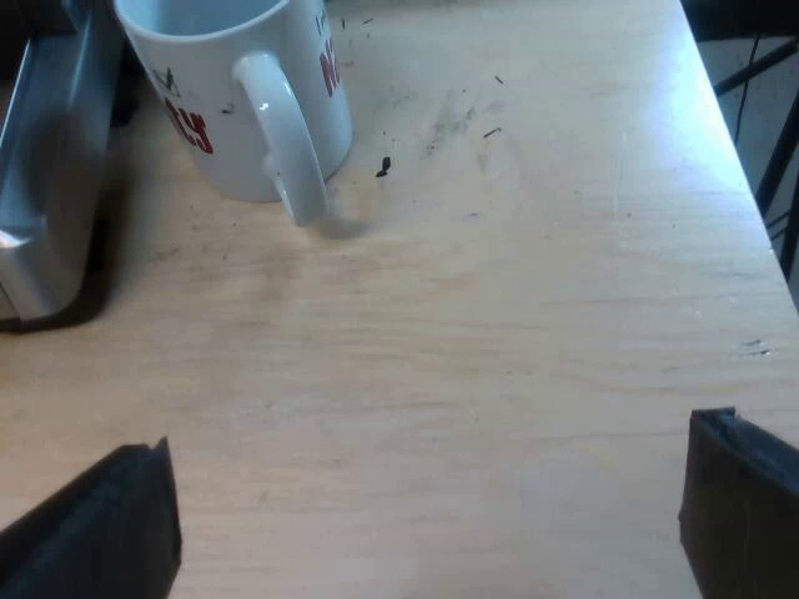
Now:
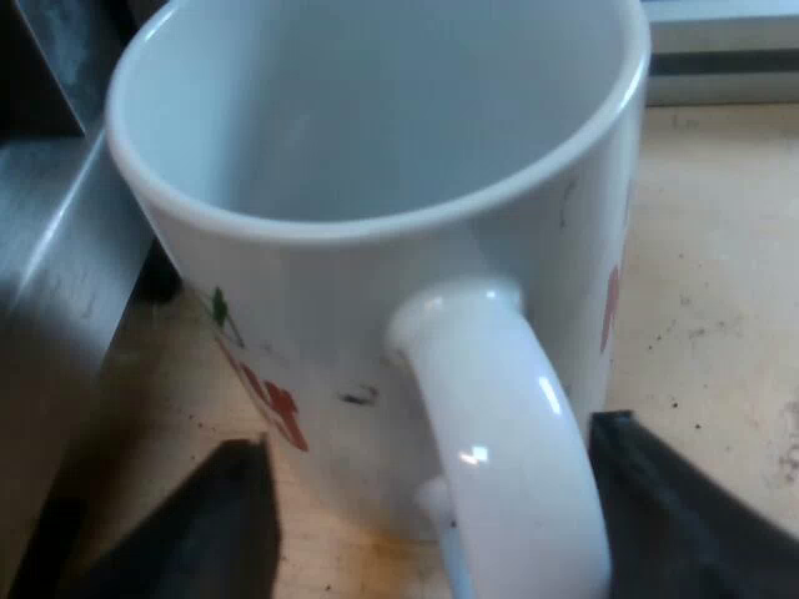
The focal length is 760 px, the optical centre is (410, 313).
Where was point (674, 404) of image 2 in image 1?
[384, 133]
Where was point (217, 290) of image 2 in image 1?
[168, 69]
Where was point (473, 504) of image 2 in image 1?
[264, 116]
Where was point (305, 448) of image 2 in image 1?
[211, 151]
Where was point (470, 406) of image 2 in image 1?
[259, 87]
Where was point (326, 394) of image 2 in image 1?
[215, 113]
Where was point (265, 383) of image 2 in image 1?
[190, 115]
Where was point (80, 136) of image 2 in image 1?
[76, 33]
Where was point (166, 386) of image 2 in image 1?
[137, 162]
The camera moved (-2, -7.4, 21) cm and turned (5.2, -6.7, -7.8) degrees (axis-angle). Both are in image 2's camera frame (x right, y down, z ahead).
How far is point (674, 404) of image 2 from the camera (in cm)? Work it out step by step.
In image 1: (384, 133)
Lens distortion: small
With the camera's turn undone = (384, 133) rotated by (-5.2, 6.7, 7.8) degrees = (492, 208)
Disparity in y = 208 − 404 = -196 px
Pixels from centre = 208 − 313 = -105 px
Depth = (focal length × move down − pixels from centre × move ahead) / disparity = (760 × (-7.4) − (-105) × 21) / (-196) = (-5624 − (-2205)) / (-196) = -3419 / (-196) = 17.4 cm
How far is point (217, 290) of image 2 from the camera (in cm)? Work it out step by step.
In image 1: (168, 69)
Lens distortion: small
With the camera's turn undone = (168, 69) rotated by (-5.2, 6.7, 7.8) degrees = (296, 126)
Disparity in y = 126 − 290 = -164 px
Pixels from centre = 126 − 313 = -187 px
Depth = (focal length × move down − pixels from centre × move ahead) / disparity = (760 × (-7.4) − (-187) × 21) / (-164) = (-5624 − (-3927)) / (-164) = -1697 / (-164) = 10.3 cm
